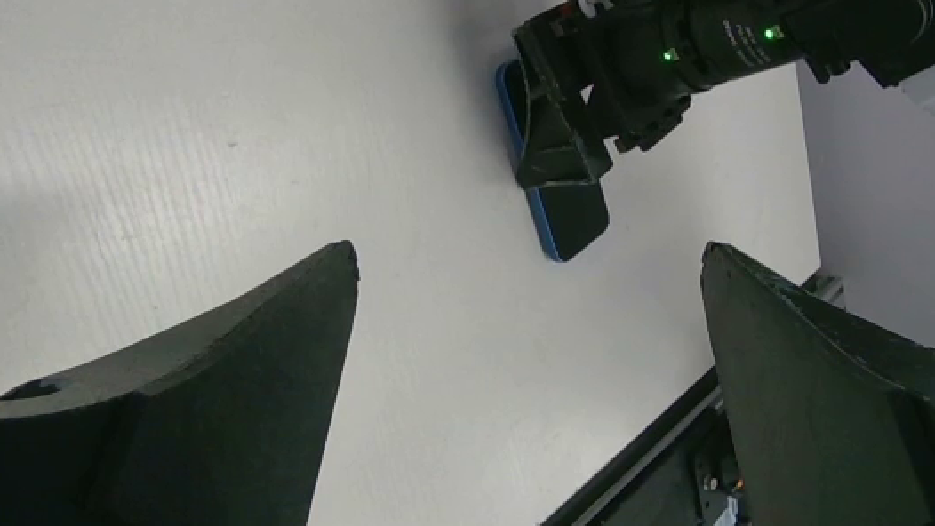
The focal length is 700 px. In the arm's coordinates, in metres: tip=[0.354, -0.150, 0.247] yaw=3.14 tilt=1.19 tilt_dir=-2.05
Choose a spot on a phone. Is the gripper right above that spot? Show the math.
Phone: at (569, 212)
Spot straight below the gripper: (135, 245)
Gap right in the image ~ 0.278 m
Gap up in the image ~ 0.020 m
Image right, in the arm's axes = (cos(yaw), sin(yaw)) = (cos(3.14), sin(3.14)) = (-1.000, 0.002)
Image up, in the arm's axes = (-sin(yaw), cos(yaw)) = (-0.002, -1.000)
Move = gap right * image right + gap up * image up = 0.278 * (-1.000, 0.002) + 0.020 * (-0.002, -1.000) = (-0.278, -0.019) m
New position = tip + move = (0.354, -0.150) + (-0.278, -0.019) = (0.076, -0.169) m
Distance to move = sqrt((-0.278)**2 + (-0.019)**2) = 0.279 m
Lined up (within 0.02 m)? 0.279 >= 0.02, so no
